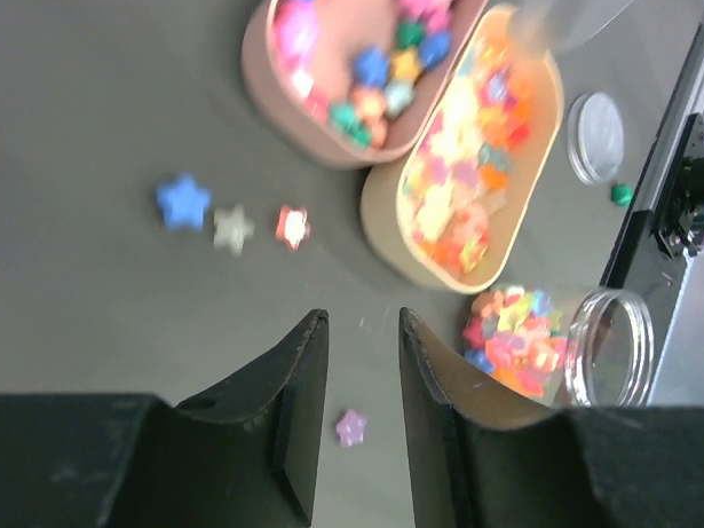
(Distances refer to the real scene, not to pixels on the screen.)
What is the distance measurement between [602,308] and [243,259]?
212 millimetres

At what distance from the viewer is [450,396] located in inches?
3.06

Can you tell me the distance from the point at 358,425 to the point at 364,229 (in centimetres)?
12.1

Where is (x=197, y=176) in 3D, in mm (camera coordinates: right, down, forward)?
(-77, -43, 223)

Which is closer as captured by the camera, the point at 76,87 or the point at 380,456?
the point at 76,87

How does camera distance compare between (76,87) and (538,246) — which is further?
(538,246)

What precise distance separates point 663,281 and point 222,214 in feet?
1.71

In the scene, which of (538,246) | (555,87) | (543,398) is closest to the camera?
(543,398)

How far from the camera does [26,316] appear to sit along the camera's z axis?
7.31 inches

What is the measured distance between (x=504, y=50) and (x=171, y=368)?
11.99 inches

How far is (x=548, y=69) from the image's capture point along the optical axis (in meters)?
0.32

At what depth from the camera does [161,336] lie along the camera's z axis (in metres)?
0.21

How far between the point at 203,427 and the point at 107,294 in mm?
186

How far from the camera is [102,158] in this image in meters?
0.20

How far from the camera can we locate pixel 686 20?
56.0cm

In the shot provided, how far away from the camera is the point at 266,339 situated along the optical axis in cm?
24.5

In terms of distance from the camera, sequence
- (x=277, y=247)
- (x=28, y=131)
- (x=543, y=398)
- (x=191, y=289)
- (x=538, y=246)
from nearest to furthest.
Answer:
(x=28, y=131)
(x=191, y=289)
(x=277, y=247)
(x=543, y=398)
(x=538, y=246)

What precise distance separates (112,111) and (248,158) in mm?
66

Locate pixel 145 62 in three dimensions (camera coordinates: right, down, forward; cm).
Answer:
(-9.7, -9.5, 20.9)

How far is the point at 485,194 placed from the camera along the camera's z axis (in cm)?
32.4

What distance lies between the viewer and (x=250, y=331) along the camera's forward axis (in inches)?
9.45

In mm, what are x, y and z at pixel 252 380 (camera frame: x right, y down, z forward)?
(-19, 23, 87)

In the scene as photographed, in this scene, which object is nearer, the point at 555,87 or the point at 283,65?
the point at 283,65
